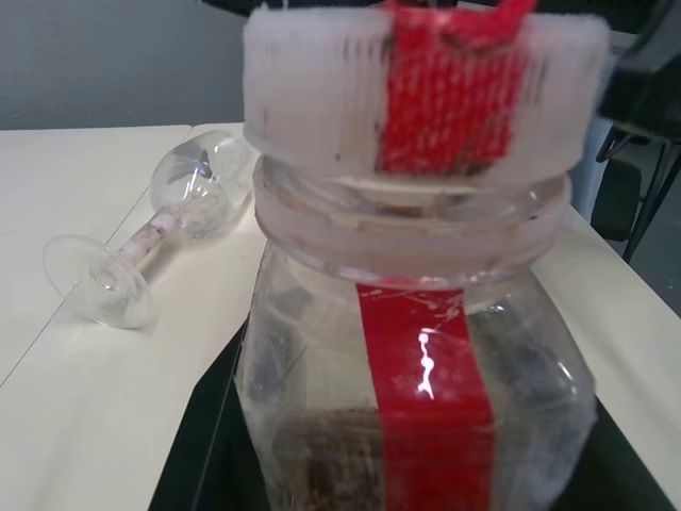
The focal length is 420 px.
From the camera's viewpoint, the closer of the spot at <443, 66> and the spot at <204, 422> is the spot at <204, 422>.
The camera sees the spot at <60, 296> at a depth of 290 millimeters.
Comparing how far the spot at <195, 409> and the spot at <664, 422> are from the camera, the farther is the spot at <664, 422>.
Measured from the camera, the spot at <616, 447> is 64 millimeters away.
